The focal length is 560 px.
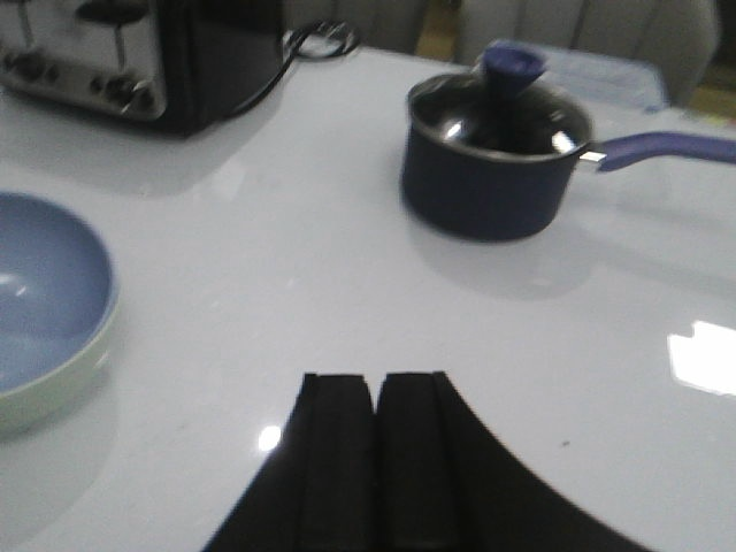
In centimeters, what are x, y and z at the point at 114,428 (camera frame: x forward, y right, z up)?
(34.8, -15.2, -10.1)

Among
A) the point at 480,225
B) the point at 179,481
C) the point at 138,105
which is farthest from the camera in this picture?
the point at 138,105

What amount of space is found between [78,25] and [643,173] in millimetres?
625

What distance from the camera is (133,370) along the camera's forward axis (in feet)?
1.254

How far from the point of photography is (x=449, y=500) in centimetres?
8.3

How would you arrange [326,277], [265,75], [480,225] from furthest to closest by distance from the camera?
[265,75] → [480,225] → [326,277]

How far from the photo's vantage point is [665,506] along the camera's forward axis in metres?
0.339

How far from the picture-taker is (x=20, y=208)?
37.1cm

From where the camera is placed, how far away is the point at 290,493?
81 mm

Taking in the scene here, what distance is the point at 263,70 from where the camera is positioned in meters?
0.724

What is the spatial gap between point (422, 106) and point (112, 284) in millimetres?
311

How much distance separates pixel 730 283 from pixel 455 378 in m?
0.296

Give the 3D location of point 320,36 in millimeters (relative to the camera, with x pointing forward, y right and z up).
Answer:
(888, -69, 353)

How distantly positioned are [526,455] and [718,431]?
14.0 centimetres

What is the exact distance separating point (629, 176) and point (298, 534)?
2.206ft

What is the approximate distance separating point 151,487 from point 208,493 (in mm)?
32

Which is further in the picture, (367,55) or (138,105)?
(367,55)

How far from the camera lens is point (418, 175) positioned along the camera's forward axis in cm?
53.1

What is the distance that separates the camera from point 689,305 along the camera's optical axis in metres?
0.485

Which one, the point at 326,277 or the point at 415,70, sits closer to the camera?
the point at 326,277

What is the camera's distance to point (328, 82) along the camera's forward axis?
784 mm

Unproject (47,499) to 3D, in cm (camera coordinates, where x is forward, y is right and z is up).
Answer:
(31.1, -17.3, -12.9)
